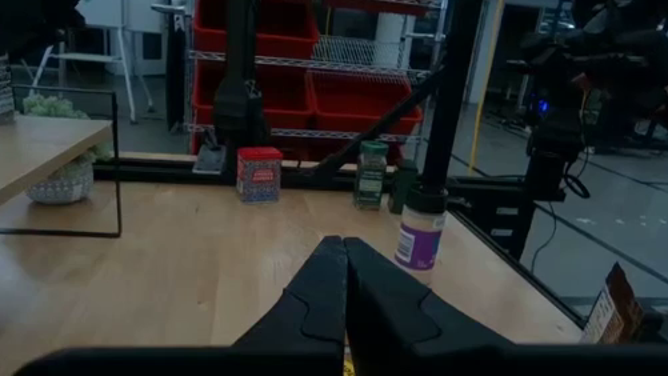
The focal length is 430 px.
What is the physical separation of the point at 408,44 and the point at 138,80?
11.364ft

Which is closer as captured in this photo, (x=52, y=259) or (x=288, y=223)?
(x=52, y=259)

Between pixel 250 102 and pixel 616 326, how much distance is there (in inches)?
22.43

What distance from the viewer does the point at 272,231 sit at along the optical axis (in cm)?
59.6

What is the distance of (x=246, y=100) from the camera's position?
695mm

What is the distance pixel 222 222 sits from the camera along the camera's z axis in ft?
1.99

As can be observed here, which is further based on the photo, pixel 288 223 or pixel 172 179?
pixel 172 179

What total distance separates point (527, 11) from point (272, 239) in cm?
513.3

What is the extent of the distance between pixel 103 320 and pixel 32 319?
0.202 feet

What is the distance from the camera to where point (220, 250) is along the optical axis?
52.9 cm

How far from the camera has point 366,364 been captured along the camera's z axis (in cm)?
8.3

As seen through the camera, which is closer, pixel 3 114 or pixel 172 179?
pixel 3 114

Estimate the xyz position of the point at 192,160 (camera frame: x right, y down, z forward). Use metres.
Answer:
(-0.270, -0.052, 0.809)

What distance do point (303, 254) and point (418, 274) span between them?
0.14 m

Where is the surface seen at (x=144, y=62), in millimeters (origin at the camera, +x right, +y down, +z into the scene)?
(-2114, -1405, 4660)

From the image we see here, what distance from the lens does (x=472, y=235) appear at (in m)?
0.67

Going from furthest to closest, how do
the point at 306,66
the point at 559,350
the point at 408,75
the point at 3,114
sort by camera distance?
the point at 408,75, the point at 306,66, the point at 3,114, the point at 559,350

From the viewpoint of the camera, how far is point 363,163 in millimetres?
698

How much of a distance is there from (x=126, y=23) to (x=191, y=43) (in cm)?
295.3

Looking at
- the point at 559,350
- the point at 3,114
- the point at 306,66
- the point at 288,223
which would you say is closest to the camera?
the point at 559,350

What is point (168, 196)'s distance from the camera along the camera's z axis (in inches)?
26.57

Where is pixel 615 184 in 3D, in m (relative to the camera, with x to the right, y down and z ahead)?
(2.566, -0.031, 4.087)

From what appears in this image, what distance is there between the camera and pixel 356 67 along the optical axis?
2120 mm
